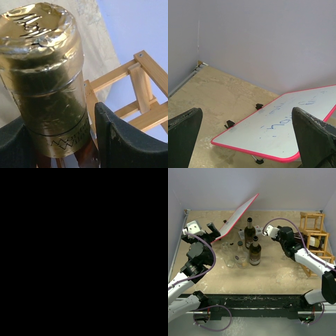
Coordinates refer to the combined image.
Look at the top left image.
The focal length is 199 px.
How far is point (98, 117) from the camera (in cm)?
12.8
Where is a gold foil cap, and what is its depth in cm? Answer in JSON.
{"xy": [35, 59], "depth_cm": 7.2}
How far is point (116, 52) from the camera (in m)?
0.62
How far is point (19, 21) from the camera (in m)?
0.08
